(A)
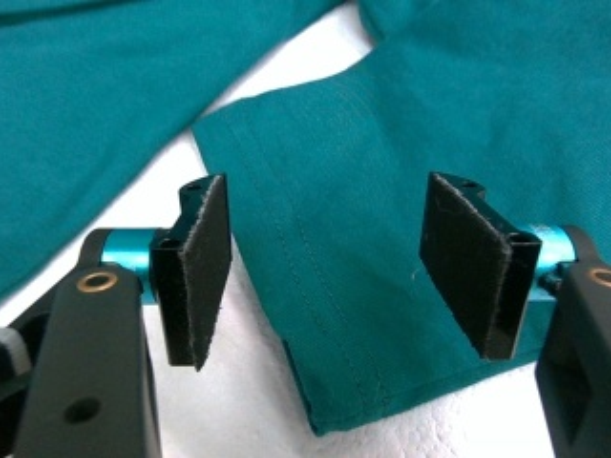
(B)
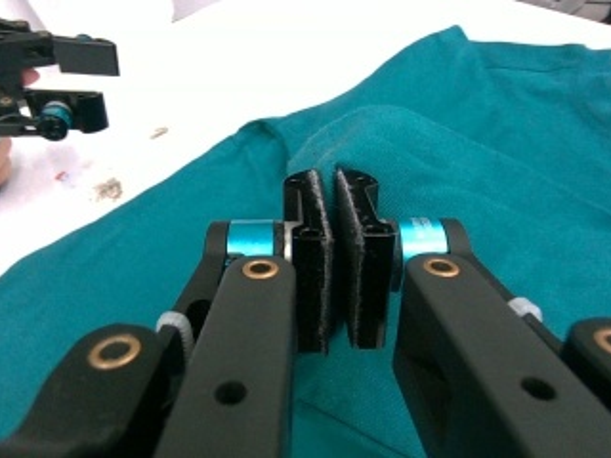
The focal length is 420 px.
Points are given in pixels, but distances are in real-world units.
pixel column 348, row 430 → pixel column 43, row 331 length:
16.4 cm
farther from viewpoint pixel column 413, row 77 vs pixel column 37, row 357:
pixel column 413, row 77
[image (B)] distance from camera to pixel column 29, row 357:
20.4 cm
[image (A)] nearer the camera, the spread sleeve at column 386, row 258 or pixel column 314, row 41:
the spread sleeve at column 386, row 258
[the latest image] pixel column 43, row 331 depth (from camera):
21.3 cm
